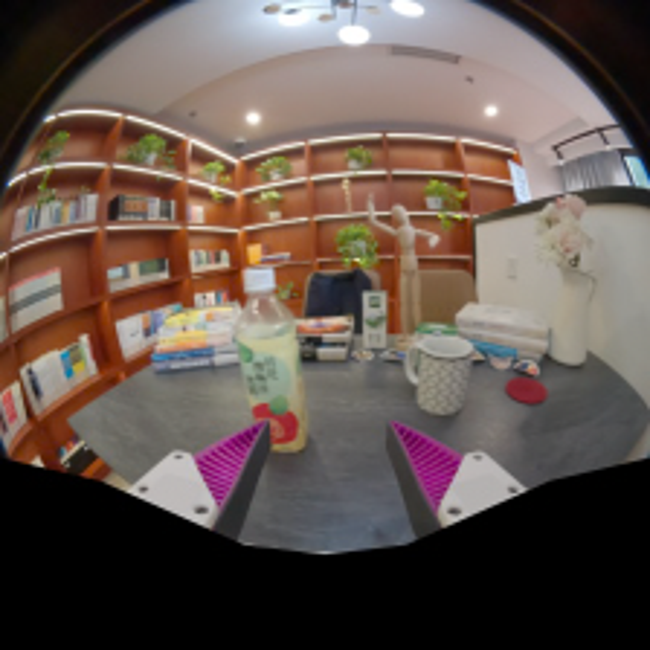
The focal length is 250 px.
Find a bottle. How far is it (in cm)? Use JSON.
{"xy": [265, 332], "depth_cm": 23.3}
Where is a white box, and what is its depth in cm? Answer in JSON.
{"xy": [375, 306], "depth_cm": 56.6}
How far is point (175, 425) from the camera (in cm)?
33.3
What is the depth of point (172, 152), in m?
1.455
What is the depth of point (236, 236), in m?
2.697
